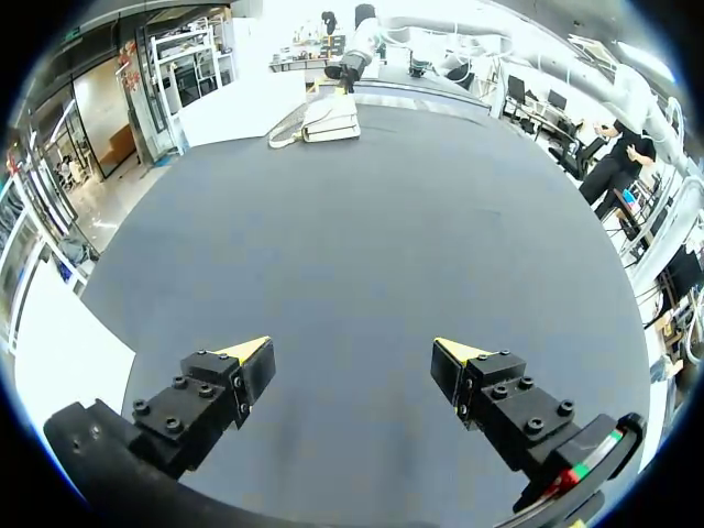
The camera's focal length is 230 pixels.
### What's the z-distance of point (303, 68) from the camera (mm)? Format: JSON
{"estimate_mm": 4087}

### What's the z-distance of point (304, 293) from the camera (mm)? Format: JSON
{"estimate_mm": 272}

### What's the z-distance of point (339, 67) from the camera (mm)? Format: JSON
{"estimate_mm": 528}

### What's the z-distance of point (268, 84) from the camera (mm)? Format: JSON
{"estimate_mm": 501}

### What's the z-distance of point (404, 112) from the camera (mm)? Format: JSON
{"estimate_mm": 696}

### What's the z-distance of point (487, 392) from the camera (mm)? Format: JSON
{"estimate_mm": 58}

